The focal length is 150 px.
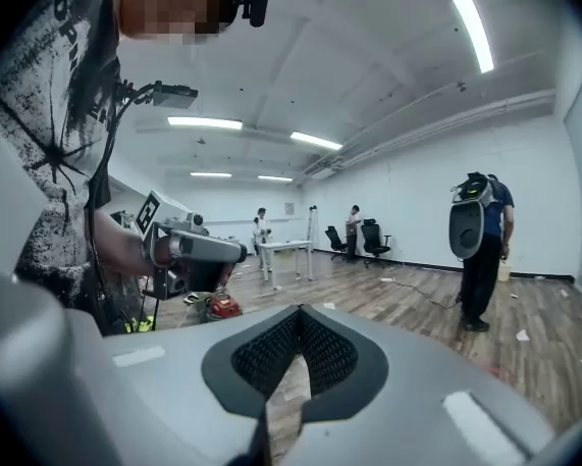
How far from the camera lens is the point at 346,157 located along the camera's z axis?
156.11 inches

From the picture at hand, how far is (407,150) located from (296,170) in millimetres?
3636

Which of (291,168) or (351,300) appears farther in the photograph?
(291,168)

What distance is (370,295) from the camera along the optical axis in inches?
74.65

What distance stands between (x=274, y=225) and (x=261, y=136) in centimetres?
326.8

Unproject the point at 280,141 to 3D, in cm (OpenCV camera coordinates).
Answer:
(-29.1, -238.8, 370.7)

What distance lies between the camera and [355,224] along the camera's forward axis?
3.97 metres

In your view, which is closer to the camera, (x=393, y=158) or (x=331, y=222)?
(x=393, y=158)

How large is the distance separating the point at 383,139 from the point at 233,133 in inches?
139.53

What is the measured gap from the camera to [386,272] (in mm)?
2679

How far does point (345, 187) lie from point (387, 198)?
4.880ft

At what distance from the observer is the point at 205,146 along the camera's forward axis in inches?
140.25

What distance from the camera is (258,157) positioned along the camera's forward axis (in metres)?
4.51

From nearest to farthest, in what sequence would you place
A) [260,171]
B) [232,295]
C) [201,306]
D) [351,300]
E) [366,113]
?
[201,306], [351,300], [232,295], [366,113], [260,171]

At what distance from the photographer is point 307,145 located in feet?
12.99

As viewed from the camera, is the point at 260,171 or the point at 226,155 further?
the point at 260,171

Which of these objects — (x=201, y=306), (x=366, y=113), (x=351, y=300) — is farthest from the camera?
(x=366, y=113)

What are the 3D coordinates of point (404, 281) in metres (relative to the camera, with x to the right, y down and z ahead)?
(1.830, 0.808, 2.098)

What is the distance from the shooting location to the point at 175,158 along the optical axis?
149.29 inches

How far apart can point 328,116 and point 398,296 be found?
3806 mm

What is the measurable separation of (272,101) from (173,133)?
7.847 ft

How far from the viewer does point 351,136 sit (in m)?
3.67

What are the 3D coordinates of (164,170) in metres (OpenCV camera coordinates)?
(-4.027, -1.943, 4.020)
